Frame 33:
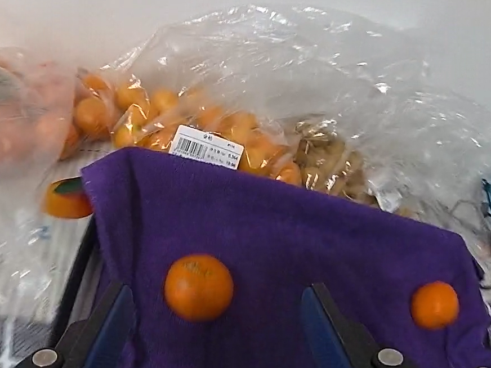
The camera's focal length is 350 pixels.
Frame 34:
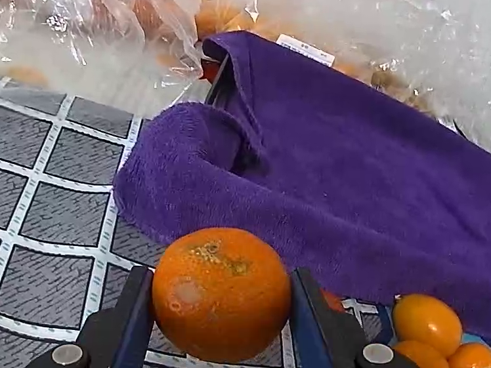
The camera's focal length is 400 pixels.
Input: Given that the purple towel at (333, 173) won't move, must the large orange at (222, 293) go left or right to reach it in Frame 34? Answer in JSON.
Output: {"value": "right"}
